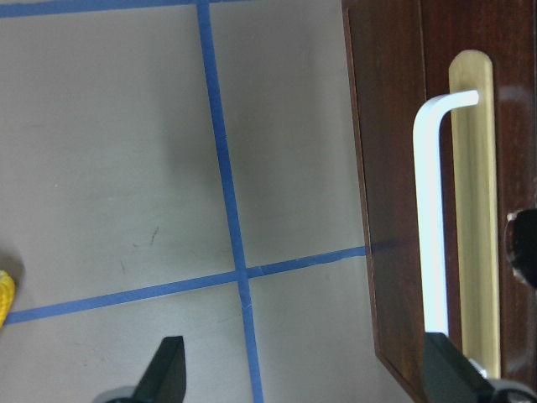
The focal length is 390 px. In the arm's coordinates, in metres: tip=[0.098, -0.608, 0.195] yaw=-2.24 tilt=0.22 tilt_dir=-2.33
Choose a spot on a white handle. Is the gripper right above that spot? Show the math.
White handle: pixel (430, 115)
Spot straight below the gripper: (238, 239)
Offset right in the picture ≈ 0.077 m
Offset up in the picture ≈ 0.094 m
Picture right, in the arm's axes = (cos(yaw), sin(yaw)) = (cos(-2.24), sin(-2.24)) = (-0.620, -0.784)
Picture up, in the arm's axes = (-sin(yaw), cos(yaw)) = (0.784, -0.620)
Move = offset right × picture right + offset up × picture up = 0.077 × (-0.620, -0.784) + 0.094 × (0.784, -0.620) = (0.026, -0.119) m
Goal = tip + move = (0.098, -0.608) + (0.026, -0.119) = (0.124, -0.727) m
Length of the move = √(0.026² + (-0.119)²) = 0.122 m
Lined up (within 0.02 m)? 0.122 ≥ 0.02, so no
